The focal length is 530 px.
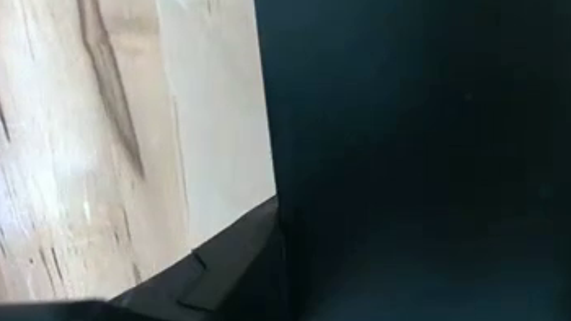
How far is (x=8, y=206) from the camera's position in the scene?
192 mm

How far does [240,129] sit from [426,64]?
0.089 meters

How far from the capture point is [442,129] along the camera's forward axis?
7.2 cm

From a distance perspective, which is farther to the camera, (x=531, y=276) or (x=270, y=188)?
(x=270, y=188)

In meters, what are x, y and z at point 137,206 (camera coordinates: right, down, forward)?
(-0.044, 0.014, 0.174)

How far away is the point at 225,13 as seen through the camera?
0.141 metres

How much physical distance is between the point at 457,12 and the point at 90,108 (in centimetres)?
12.9

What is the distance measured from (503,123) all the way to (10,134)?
0.523 feet

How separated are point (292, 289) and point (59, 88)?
0.112 metres

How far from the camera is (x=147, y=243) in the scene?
0.178 m

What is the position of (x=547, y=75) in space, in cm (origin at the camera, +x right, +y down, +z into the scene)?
(3.5, -1.1, 6.6)

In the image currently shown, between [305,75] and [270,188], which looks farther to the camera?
[270,188]

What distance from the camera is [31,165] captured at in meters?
0.183

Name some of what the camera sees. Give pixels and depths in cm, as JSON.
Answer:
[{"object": "flat black cover", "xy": [436, 48], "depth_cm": 6.8}]

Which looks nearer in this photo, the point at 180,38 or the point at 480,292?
the point at 480,292

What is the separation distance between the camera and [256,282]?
74 millimetres

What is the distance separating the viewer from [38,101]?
17.2 cm

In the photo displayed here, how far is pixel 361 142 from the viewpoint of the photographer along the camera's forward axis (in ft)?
0.249
